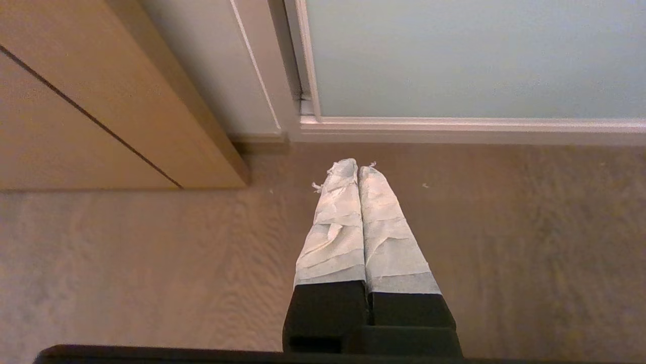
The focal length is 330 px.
What's the 3D distance the surface at x=57, y=74 to the surface at x=201, y=316 (mm)? -> approx. 449 millimetres
The surface at x=468, y=41 vs the surface at x=630, y=191: is the first one nearer the camera? -> yes
When you look at this photo, can you tell me which of the two, the surface at x=57, y=74 or the surface at x=201, y=316, is positioned farther away from the camera that took it? -> the surface at x=201, y=316
Now determine: the surface at x=256, y=48 or the surface at x=435, y=174, which is farther from the camera? -> the surface at x=435, y=174
What's the camera's distance to the surface at x=319, y=95 (mm)? -> approx. 629 millimetres
Distance from the surface at x=256, y=48 to the surface at x=468, y=41 (mm)? -> approx. 321 millimetres
